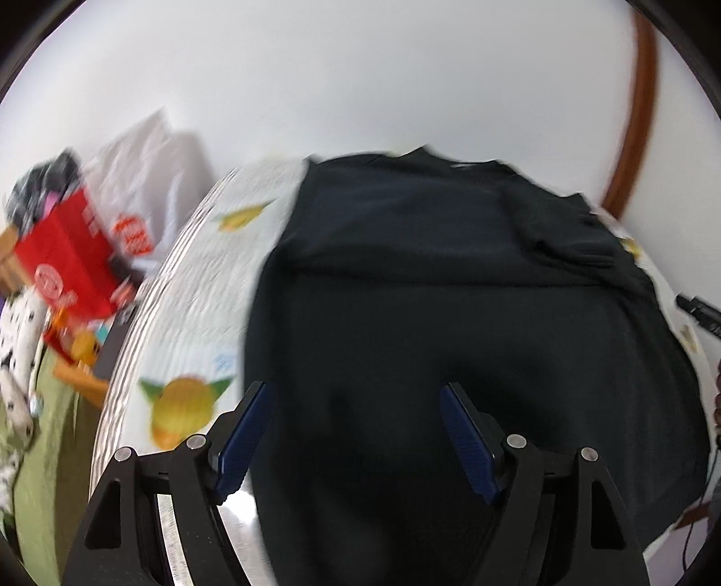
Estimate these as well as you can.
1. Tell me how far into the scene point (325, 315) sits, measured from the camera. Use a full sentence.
The distance from the camera to point (325, 315) is 21.0 centimetres.
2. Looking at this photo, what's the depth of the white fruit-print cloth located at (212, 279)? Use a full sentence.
Looking through the camera, the white fruit-print cloth located at (212, 279) is about 24.1 centimetres away.
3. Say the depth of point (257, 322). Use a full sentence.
The camera sees point (257, 322) at a depth of 19.3 centimetres.
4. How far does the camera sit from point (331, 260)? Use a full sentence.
From the look of it, point (331, 260) is 22.7 centimetres from the camera.
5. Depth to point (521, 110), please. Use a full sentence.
The scene depth at point (521, 110) is 35.8 centimetres.
